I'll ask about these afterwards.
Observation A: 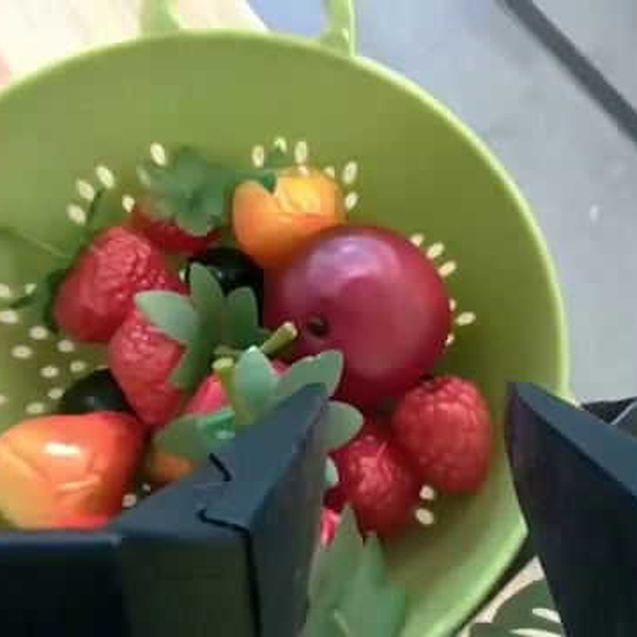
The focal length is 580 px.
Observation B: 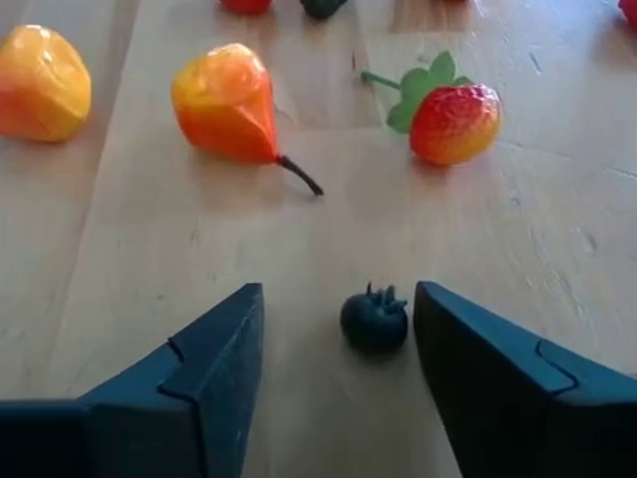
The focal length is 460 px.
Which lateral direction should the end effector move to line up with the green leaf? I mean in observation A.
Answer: Left
